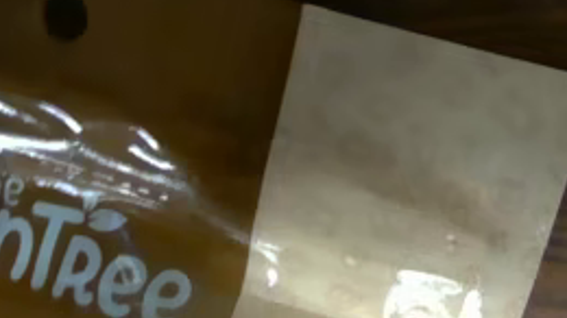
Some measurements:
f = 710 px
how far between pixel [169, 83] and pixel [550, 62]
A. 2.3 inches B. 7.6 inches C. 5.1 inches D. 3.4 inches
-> A. 2.3 inches
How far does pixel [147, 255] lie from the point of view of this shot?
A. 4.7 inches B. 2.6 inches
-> A. 4.7 inches
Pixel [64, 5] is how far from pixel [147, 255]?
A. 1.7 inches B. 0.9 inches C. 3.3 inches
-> A. 1.7 inches
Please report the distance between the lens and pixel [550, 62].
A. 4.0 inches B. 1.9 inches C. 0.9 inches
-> A. 4.0 inches
